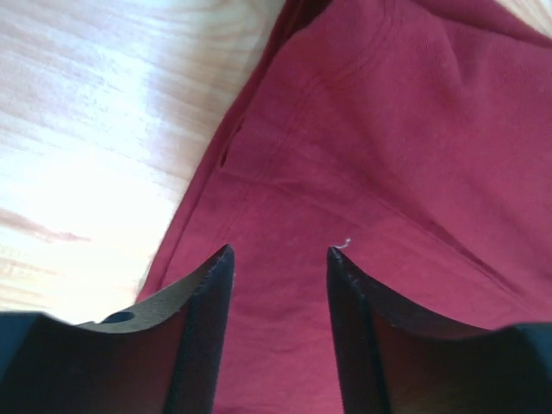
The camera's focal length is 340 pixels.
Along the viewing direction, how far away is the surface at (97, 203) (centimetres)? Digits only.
15.6
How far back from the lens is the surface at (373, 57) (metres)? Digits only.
0.148
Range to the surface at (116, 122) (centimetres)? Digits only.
14.1
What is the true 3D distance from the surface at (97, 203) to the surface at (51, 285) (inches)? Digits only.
2.2
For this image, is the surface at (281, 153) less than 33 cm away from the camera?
Yes
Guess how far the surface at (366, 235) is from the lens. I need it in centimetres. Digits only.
19.9
